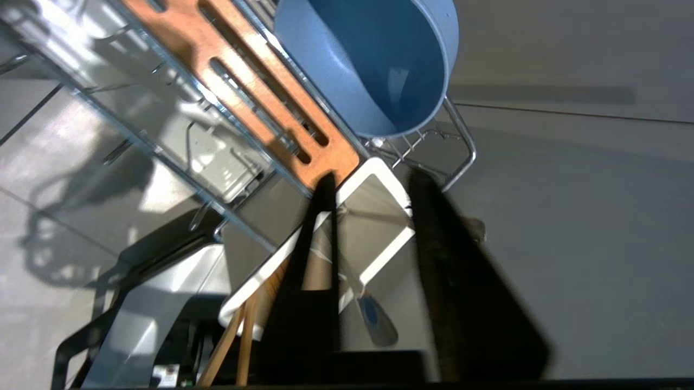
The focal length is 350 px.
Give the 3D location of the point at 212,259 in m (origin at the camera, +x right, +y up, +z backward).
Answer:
(-0.218, -0.099, -0.573)

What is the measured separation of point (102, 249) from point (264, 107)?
28.32 inches

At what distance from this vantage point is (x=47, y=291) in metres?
0.725

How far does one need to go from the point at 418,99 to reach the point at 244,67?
0.344 ft

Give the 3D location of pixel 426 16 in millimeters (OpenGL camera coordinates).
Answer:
(37, 85, -164)

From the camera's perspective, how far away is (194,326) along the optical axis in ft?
2.087

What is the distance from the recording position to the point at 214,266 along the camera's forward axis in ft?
1.895

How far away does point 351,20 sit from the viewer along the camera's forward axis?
23.9 centimetres

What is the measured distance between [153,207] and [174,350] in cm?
29.6

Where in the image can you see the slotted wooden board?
[255,87]

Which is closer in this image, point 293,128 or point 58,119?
point 293,128

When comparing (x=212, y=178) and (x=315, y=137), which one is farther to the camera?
(x=212, y=178)

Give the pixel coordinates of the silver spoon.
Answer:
(373,319)

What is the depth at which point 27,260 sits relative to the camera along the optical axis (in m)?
0.692

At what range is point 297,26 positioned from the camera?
0.767ft

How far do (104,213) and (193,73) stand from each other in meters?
0.667

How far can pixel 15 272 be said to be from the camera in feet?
2.269

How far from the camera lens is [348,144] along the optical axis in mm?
237
